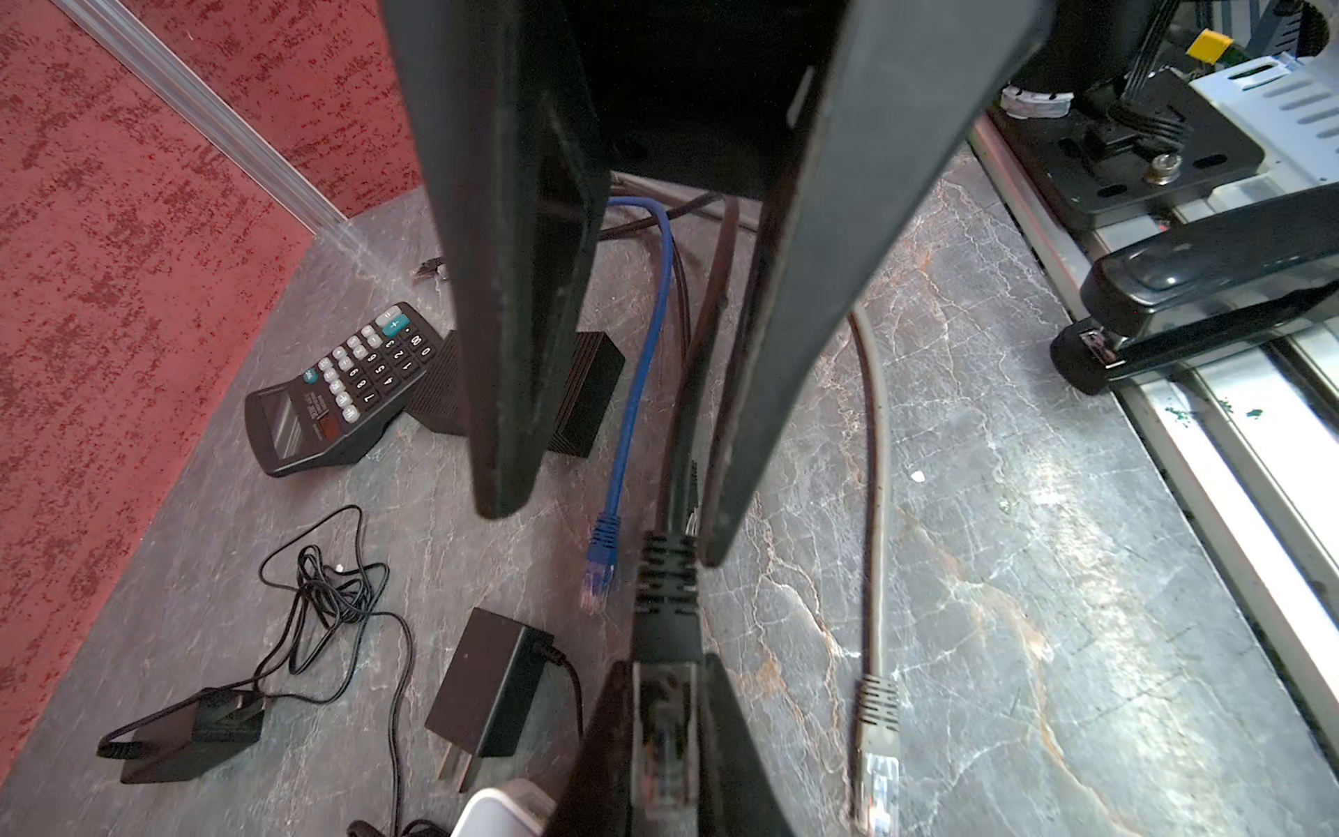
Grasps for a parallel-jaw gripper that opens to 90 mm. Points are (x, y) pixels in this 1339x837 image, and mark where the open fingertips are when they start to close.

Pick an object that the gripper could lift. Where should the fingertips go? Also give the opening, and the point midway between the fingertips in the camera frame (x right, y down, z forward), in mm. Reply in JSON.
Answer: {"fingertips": [[495, 787], [537, 596]], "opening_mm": 73, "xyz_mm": [-68, 116, 219]}

